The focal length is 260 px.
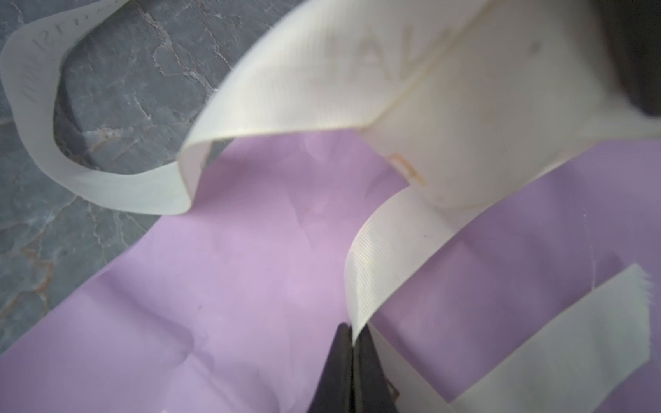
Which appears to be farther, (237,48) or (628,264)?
(237,48)

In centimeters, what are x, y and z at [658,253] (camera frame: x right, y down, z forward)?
(13.7, 1.9, 10.0)

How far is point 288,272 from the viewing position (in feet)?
0.338

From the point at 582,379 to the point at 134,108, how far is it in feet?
0.812

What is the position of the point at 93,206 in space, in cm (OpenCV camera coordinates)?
(-12.2, 0.0, 14.6)

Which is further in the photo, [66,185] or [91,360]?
[66,185]

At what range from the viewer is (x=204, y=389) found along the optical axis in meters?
0.089

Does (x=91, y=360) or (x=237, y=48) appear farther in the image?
(x=237, y=48)

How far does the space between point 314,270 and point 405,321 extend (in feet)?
0.125

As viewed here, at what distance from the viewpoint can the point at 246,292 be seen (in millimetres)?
100

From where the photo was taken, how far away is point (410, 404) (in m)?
0.087

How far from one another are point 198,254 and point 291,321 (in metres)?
0.045

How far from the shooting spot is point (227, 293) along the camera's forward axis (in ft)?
0.328

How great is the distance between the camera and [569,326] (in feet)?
0.303

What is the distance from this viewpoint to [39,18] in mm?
197

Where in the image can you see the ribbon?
(386,256)

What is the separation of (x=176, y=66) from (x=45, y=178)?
0.092 metres

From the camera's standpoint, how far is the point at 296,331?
95 mm
